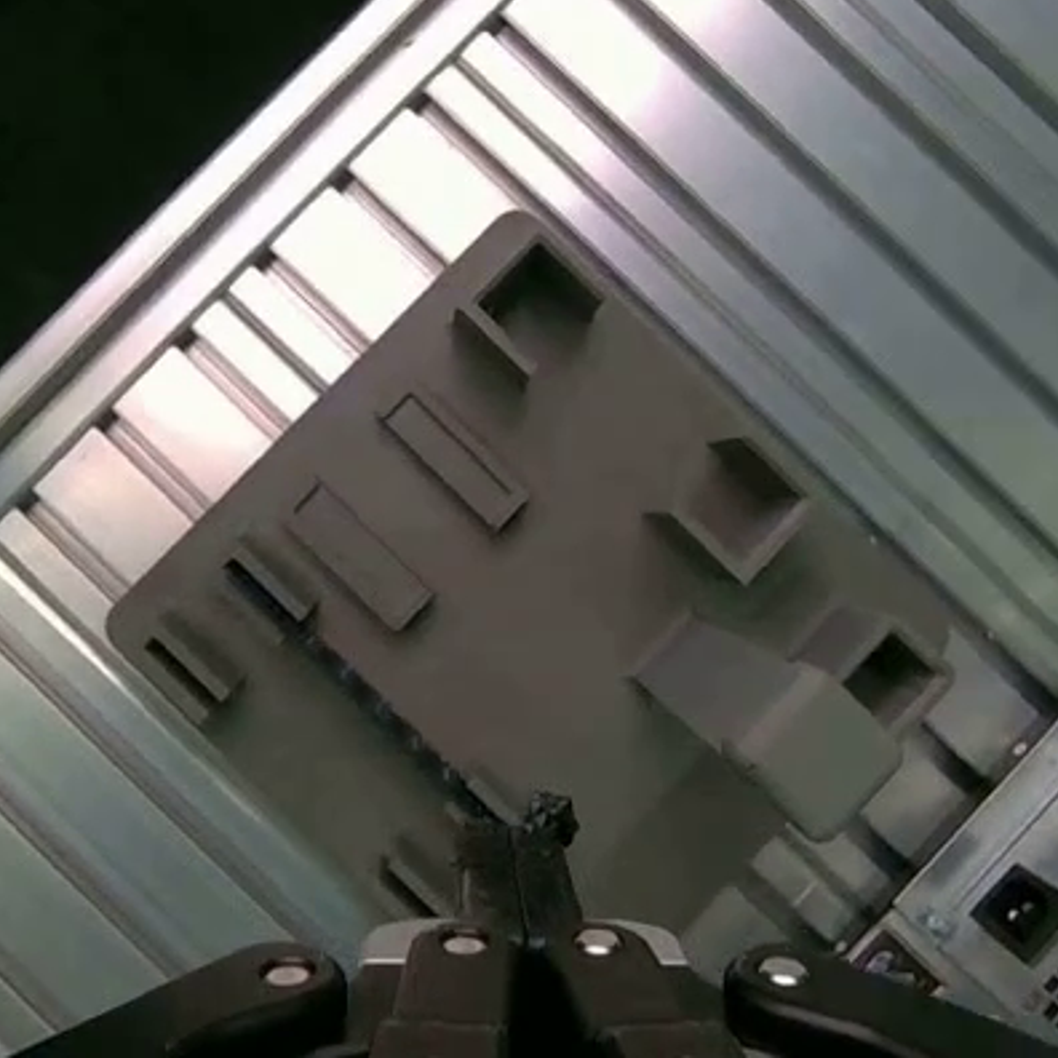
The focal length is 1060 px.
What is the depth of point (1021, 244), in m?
0.38
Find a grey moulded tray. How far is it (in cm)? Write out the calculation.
Position in the image: (530, 562)
Endpoints: (310, 409), (756, 850)
Size in pixels = sqrt((756 - 310)^2 + (850 - 409)^2) = 627 px
True size ≈ 21.7 cm
Depth = focal length * true size / size in pixels = 1060 * 21.7 / 627 = 36.7 cm
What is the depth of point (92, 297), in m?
0.37
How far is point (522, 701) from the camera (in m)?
0.36
